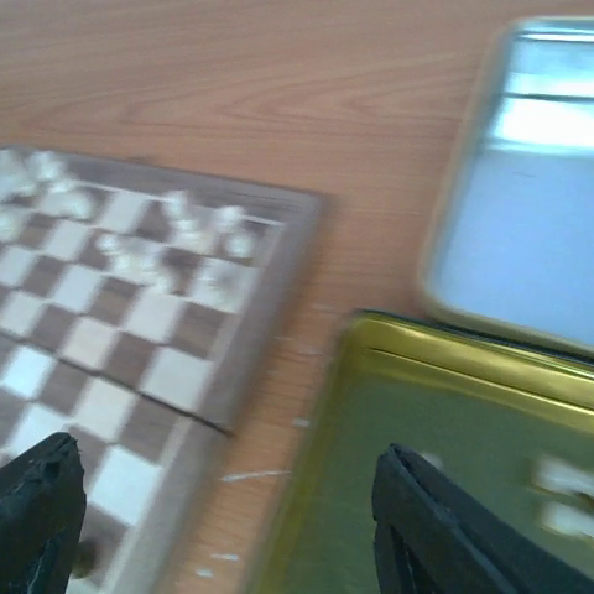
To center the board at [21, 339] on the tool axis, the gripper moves 13.2cm to the left and 9.2cm down.
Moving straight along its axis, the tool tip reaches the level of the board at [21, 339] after 18.3cm.
